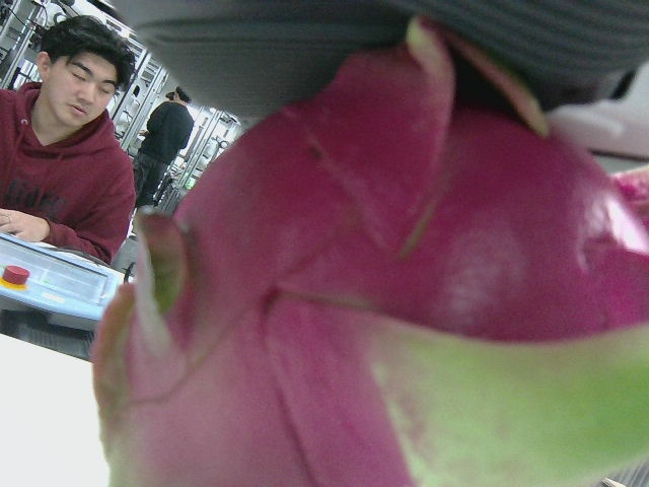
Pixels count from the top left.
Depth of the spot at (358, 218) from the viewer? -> Maybe 7.3 cm.
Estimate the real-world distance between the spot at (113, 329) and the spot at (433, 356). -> Just about 6.5 cm.
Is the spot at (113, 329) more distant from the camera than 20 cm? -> no
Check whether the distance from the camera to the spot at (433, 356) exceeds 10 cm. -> no
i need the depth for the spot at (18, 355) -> 48.5 cm, roughly.
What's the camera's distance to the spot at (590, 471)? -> Somewhere near 7.1 cm.
